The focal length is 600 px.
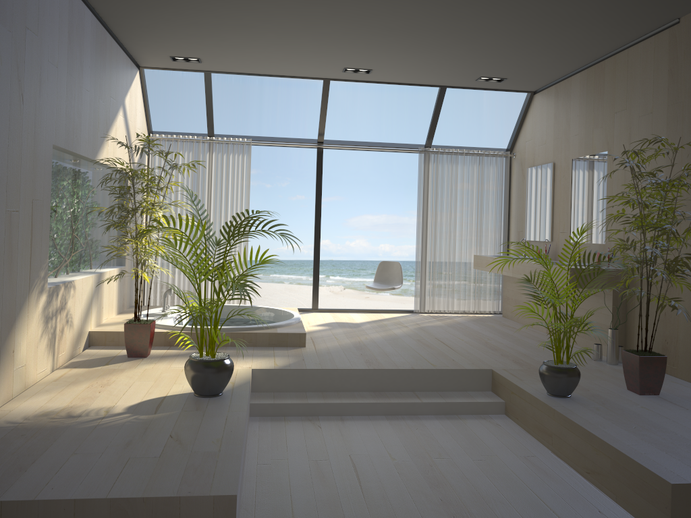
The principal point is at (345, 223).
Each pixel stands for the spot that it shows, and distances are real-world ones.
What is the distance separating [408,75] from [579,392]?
3879mm

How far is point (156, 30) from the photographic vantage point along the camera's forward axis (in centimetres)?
528

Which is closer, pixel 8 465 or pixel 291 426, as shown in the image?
pixel 8 465

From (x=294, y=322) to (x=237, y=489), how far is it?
3.31 metres

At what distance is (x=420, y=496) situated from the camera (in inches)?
116

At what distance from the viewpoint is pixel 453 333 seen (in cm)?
618

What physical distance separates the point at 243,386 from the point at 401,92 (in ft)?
49.1

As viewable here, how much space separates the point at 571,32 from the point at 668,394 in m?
2.94

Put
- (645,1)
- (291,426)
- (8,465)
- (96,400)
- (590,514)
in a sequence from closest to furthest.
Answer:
(8,465) < (590,514) < (96,400) < (291,426) < (645,1)

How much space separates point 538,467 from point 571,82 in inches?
168

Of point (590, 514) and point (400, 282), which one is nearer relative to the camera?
point (590, 514)

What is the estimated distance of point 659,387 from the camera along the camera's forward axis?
398 centimetres

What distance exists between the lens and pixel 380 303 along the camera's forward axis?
17779mm

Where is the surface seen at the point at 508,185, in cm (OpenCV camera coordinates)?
(208, -48, 762)

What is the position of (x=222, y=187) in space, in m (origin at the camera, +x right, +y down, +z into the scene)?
(-1.48, -0.42, 7.16)

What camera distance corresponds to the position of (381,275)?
7.26 m

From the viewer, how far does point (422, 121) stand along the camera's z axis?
1775 centimetres

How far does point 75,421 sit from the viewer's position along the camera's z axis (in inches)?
122

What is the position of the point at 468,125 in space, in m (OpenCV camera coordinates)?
(3.63, -2.89, 17.59)

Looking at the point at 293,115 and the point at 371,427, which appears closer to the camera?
the point at 371,427

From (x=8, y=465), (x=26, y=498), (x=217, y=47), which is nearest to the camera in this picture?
(x=26, y=498)

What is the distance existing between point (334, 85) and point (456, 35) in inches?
509

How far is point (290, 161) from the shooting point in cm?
1764
